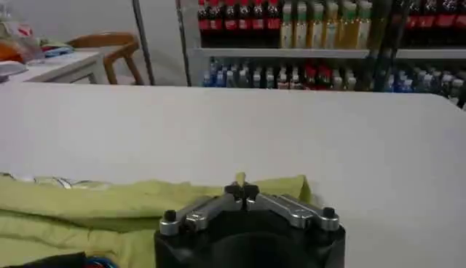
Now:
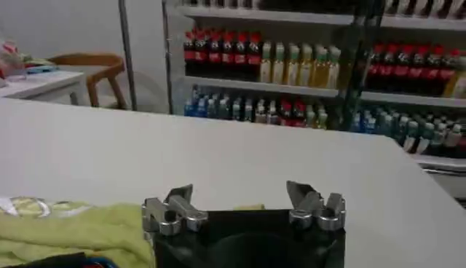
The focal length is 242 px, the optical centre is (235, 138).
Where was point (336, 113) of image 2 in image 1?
[365, 76]
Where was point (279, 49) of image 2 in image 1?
[301, 9]
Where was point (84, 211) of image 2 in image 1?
[108, 190]
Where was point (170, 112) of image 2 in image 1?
[188, 86]
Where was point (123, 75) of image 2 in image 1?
[138, 53]
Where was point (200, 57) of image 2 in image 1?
[216, 26]
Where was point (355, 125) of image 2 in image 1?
[389, 88]
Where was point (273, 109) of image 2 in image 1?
[296, 77]
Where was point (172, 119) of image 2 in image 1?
[188, 91]
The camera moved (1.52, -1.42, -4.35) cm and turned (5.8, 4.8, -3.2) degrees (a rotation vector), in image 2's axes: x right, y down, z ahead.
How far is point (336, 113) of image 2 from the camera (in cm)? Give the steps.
In image 1: (365, 76)
Lens distortion: small
With the camera's turn undone = (365, 76) rotated by (-5.8, -4.8, 3.2) degrees = (340, 110)
Parallax in x = 340 − 336 = 4 px, too small to triangulate
Estimated depth ≈ 132.7 cm
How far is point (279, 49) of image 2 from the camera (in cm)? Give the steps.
In image 1: (301, 9)
Lens distortion: small
With the camera's turn undone = (301, 9) rotated by (-5.8, -4.8, 3.2) degrees = (283, 44)
Parallax in y = 44 − 49 = -5 px, too small to triangulate
Estimated depth ≈ 127.2 cm
